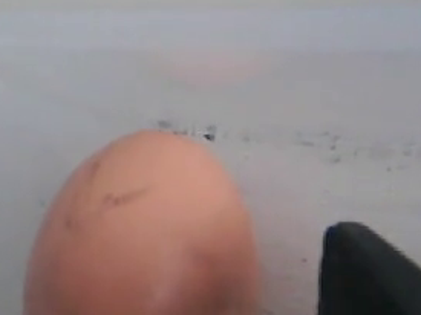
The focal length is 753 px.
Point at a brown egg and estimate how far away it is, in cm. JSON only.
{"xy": [138, 294], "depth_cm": 12.2}
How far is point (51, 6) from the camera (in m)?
0.21
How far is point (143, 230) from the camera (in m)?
0.12
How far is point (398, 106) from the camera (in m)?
0.15
